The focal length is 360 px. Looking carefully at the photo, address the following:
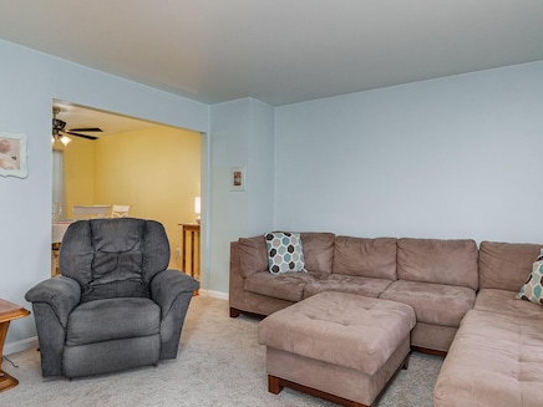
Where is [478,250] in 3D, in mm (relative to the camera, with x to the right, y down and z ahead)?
(1847, 422, 3171)

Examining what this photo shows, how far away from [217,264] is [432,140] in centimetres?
282

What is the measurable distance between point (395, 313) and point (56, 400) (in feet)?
6.96

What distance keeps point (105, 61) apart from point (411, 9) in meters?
2.50

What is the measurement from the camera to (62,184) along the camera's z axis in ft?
22.4

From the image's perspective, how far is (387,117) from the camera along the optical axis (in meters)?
3.82

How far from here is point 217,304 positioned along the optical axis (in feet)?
13.8

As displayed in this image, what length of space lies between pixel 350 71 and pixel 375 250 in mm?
1735

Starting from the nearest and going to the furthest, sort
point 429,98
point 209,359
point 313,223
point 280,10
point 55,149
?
point 280,10, point 209,359, point 429,98, point 313,223, point 55,149

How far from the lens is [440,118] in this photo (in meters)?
3.53

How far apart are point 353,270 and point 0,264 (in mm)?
3013

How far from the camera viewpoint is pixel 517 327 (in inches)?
80.1

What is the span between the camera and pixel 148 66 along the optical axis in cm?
327

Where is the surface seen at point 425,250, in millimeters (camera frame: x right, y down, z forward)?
(1431, 441, 3319)

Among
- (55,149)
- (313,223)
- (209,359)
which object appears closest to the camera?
(209,359)

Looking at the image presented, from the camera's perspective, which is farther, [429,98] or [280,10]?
[429,98]

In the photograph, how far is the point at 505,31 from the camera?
8.40ft

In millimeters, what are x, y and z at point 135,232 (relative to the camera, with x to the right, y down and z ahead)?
(-1167, 248, 3125)

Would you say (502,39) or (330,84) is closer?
(502,39)

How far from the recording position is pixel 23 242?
2.91m

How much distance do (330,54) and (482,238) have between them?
2.18 meters

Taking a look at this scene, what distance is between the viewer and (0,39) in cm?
278

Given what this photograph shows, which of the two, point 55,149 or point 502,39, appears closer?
point 502,39
